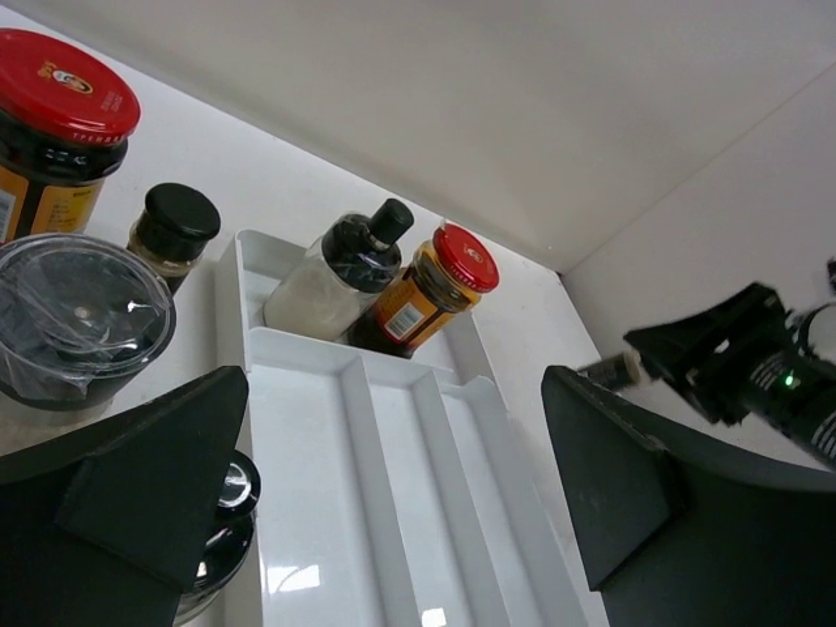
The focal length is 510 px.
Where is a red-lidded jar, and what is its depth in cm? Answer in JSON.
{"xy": [68, 111], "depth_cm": 22.4}
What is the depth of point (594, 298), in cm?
95.1
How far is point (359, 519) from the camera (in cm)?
35.4
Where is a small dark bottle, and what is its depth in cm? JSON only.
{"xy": [178, 222], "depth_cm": 26.8}
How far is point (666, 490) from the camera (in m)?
0.08
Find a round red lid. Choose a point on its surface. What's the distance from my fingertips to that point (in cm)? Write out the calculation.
Where the fingertips would meet: pixel (392, 377), depth ≈ 14.9 cm
Round red lid: pixel (465, 257), depth ≈ 39.1 cm
Ahead = object depth - fingertip depth = 39.1 - 14.9 = 24.2 cm
Right of the fingertips ≈ 4.9 cm
Down from the fingertips ≈ -6.5 cm
Straight-line distance = √(ahead² + right² + down²) = √(24.2² + 4.9² + (-6.5)²) = 25.5 cm
